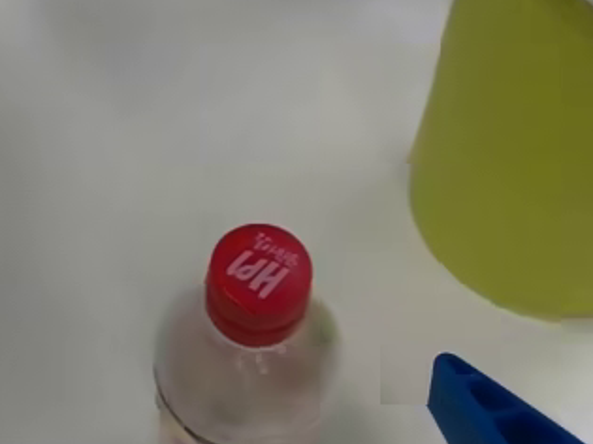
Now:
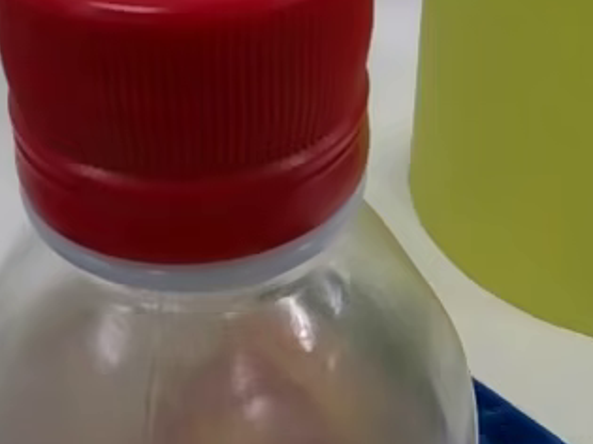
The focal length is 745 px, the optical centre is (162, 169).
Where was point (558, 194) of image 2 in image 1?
[484, 224]
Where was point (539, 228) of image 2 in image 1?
[472, 238]
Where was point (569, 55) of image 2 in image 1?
[497, 158]
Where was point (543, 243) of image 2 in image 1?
[473, 247]
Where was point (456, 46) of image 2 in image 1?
[442, 120]
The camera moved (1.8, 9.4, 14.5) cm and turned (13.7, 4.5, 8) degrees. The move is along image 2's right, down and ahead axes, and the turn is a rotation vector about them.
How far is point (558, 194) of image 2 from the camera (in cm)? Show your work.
In image 1: (484, 224)
Lens distortion: small
Without the rotation = (484, 224) rotated by (-13.7, -4.5, -8) degrees = (445, 362)
Disparity in y = 362 - 194 = 168 px
Pixels from centre = 362 - 169 = 193 px
Depth = (focal length * move down - pixels from centre * move ahead) / disparity = (745 * 9.4 - 193 * 14.5) / 168 = (7003 - 2798.5) / 168 = 4204.5 / 168 = 25.0 cm
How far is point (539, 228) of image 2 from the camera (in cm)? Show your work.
In image 1: (472, 238)
Lens distortion: small
Without the rotation = (472, 238) rotated by (-13.7, -4.5, -8) degrees = (437, 378)
Disparity in y = 378 - 228 = 150 px
Pixels from centre = 378 - 169 = 209 px
Depth = (focal length * move down - pixels from centre * move ahead) / disparity = (745 * 9.4 - 209 * 14.5) / 150 = (7003 - 3030.5) / 150 = 3972.5 / 150 = 26.5 cm
